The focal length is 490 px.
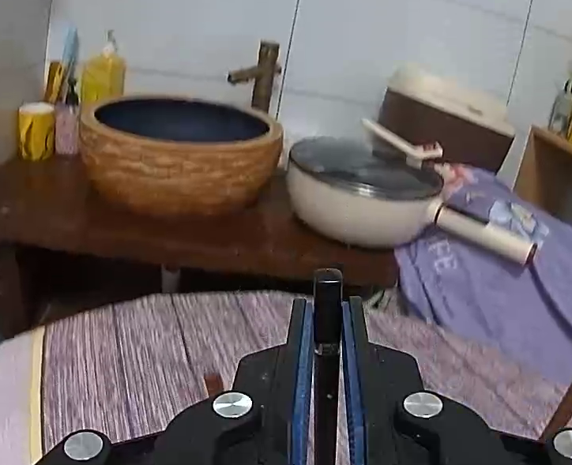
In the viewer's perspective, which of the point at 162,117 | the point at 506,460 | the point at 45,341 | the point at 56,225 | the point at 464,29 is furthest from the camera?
the point at 464,29

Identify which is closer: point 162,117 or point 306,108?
point 162,117

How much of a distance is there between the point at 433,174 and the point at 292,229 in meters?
0.277

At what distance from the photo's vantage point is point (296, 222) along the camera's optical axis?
34.44 inches

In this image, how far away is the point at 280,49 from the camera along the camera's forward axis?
1066mm

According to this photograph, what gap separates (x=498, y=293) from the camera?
75.8 centimetres

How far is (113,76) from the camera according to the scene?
39.66 inches

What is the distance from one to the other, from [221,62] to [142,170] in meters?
0.458

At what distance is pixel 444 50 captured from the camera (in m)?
1.089

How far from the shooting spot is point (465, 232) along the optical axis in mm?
768

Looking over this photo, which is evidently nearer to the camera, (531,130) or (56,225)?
(56,225)

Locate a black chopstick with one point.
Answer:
(325, 446)

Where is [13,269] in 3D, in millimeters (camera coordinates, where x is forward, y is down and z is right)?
(770, 75, -487)

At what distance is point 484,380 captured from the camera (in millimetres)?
538

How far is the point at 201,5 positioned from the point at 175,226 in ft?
1.798

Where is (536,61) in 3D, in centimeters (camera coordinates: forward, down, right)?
(111.1, -44.8, 66.4)

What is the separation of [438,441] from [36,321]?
0.958m

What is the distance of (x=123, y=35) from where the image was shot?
1018mm
